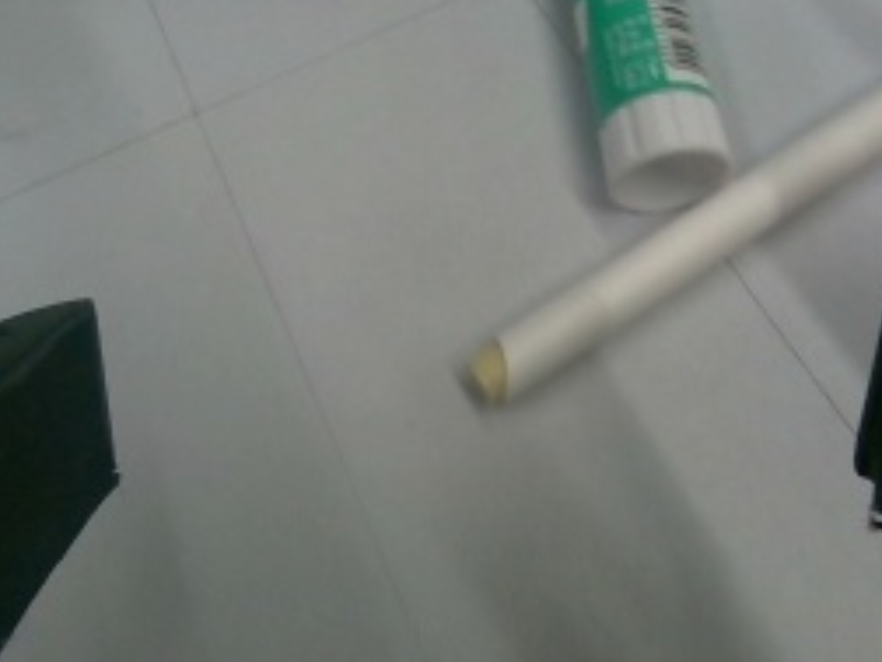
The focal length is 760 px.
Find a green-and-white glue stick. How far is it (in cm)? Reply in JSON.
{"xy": [642, 26], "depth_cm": 16.1}
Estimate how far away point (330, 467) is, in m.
0.156
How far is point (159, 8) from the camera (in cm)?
21.4
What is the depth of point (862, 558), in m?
0.137
